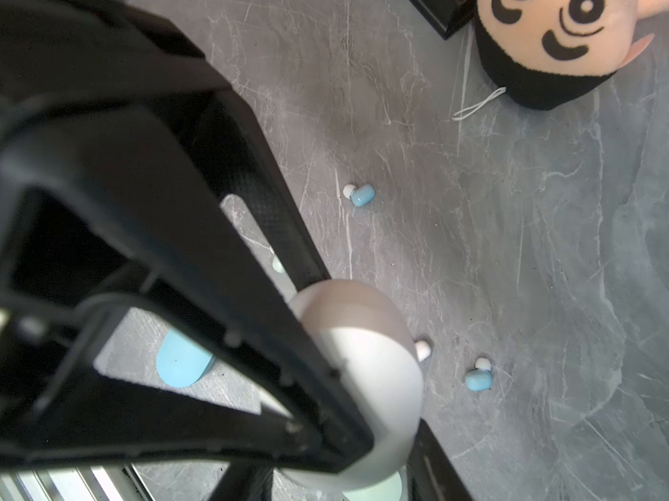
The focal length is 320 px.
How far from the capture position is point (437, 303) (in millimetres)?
283

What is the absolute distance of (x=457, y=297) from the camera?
283 millimetres

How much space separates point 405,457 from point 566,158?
0.321 meters

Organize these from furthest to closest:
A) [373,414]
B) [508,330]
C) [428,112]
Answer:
1. [428,112]
2. [508,330]
3. [373,414]

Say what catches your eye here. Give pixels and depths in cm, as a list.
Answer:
- case [364, 371]: 7.3 cm

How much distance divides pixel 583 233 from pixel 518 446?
0.610 feet

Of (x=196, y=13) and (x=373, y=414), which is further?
(x=196, y=13)

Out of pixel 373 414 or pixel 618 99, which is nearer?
pixel 373 414

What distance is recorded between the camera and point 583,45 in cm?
22.1

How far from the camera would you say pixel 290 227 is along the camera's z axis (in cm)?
8.8

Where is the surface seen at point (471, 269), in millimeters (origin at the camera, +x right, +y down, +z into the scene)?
(123, 16, 286)

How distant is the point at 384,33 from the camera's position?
1.024ft

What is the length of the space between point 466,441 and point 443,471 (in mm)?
242

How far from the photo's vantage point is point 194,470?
270 millimetres

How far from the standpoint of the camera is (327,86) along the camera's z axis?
1.005ft

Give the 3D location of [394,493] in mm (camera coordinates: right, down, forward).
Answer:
(46, 173, 243)

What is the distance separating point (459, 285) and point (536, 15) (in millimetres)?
199

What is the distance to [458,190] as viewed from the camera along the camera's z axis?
11.58 inches
